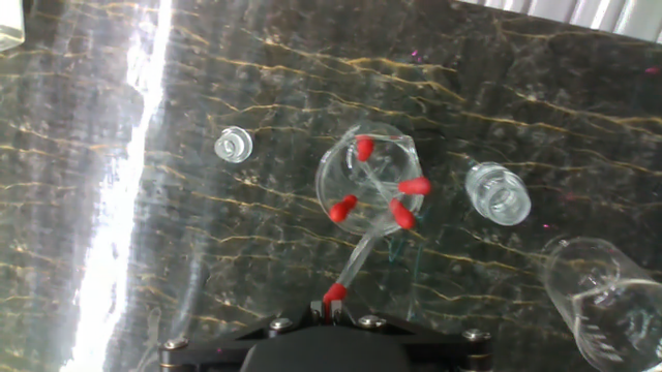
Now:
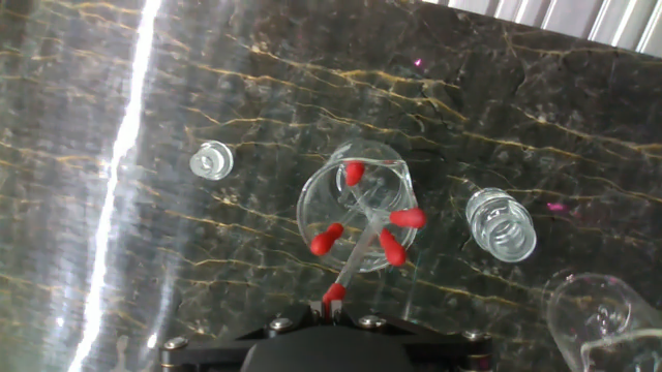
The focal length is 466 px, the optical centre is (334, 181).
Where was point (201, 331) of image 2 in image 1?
[227, 302]
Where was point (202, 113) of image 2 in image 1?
[222, 101]
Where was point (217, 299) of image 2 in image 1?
[242, 272]
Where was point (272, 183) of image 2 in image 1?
[288, 164]
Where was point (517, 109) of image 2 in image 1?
[509, 89]
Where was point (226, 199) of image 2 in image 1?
[246, 180]
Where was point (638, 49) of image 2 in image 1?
[616, 31]
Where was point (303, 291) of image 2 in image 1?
[320, 263]
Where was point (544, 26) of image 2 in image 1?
[530, 12]
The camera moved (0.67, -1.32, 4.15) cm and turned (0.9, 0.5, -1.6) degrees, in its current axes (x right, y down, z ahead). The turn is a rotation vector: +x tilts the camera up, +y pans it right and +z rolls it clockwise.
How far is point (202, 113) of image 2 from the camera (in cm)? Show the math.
In image 1: (222, 101)
Lens distortion: small
Without the rotation = (222, 101) rotated by (-0.9, -0.5, 1.6) degrees = (220, 105)
Shift in x = 220 − 202 = 18 px
Pixels from centre = 220 − 334 = -114 px
Depth = (focal length × move right − pixels from centre × move ahead) / shift = (466 × 0.67 − (-114) × 4.15) / 18 = (312.22 − (-473.1)) / 18 = 785.32 / 18 = 43.6 cm
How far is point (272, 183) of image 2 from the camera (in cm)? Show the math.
In image 1: (288, 164)
Lens distortion: small
Without the rotation = (288, 164) rotated by (-0.9, -0.5, 1.6) degrees = (284, 170)
Shift in y = 170 − 183 = -13 px
Pixels from centre = 170 − 181 = -11 px
Depth = (focal length × move down − pixels from centre × move ahead) / shift = (466 × (-1.32) − (-11) × 4.15) / (-13) = (-615.12 − (-45.65)) / (-13) = -569.47 / (-13) = 43.8 cm
